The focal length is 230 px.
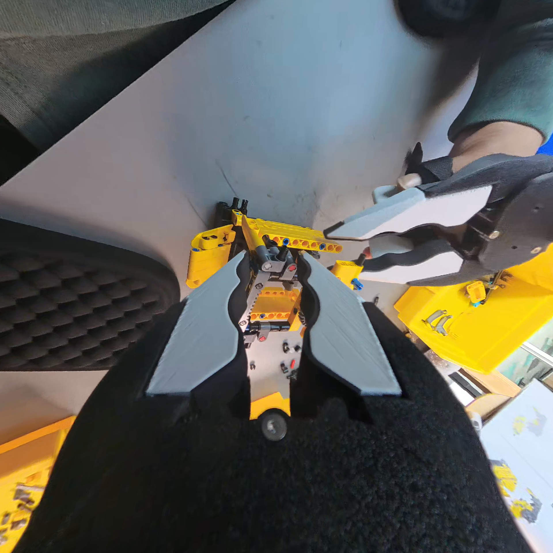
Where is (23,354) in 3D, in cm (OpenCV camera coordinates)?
(-20.4, 6.3, 18.7)

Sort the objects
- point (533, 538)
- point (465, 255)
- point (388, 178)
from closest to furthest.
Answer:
point (465, 255), point (388, 178), point (533, 538)

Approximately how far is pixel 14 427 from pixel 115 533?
13.21 inches

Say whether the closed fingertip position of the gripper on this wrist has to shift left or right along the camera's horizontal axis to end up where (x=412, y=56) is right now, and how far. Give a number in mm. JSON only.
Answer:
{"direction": "right", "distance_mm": 118}

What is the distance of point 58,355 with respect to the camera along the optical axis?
199 millimetres

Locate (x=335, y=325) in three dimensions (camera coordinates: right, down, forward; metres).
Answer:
(0.021, 0.017, 0.083)

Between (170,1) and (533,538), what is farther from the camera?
(533,538)

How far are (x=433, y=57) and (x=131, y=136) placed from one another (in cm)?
26.7

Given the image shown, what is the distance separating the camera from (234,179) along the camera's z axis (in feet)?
0.653

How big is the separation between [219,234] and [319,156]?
124 millimetres

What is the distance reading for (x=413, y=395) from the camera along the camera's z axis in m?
0.062

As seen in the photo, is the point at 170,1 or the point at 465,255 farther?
the point at 465,255

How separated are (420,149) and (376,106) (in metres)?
0.074

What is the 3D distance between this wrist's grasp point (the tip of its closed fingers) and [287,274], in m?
0.018

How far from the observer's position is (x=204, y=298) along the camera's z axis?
3.75 inches

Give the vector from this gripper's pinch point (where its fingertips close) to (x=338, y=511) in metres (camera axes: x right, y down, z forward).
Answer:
(0.011, 0.055, -0.112)

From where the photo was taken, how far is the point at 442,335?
1.631ft

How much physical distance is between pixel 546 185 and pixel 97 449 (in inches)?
9.33

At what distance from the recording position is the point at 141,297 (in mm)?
201

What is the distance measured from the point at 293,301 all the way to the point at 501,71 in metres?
0.243

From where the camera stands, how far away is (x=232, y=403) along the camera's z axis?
11.72 inches

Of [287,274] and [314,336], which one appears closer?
[314,336]

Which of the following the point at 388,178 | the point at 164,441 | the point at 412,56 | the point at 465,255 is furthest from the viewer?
the point at 388,178

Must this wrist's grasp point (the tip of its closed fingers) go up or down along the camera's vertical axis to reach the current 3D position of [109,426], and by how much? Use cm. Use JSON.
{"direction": "down", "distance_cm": 5.0}

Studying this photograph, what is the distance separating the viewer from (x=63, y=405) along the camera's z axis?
24.9 centimetres

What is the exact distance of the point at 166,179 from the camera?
181 millimetres

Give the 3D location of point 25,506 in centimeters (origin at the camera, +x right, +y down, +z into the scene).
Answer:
(-29.5, 27.1, 27.3)
